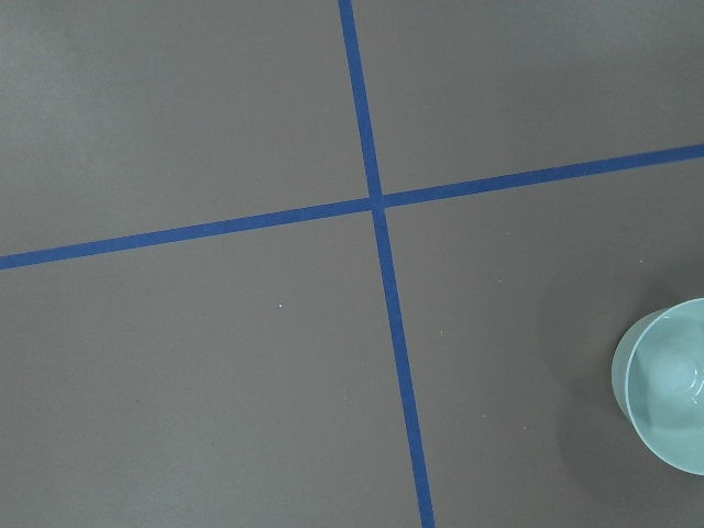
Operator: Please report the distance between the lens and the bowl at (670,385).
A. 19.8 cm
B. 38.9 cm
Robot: B.
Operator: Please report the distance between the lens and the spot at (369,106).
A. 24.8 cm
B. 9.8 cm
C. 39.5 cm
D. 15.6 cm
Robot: C.
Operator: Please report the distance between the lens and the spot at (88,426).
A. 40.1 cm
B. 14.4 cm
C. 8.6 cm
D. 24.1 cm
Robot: A.
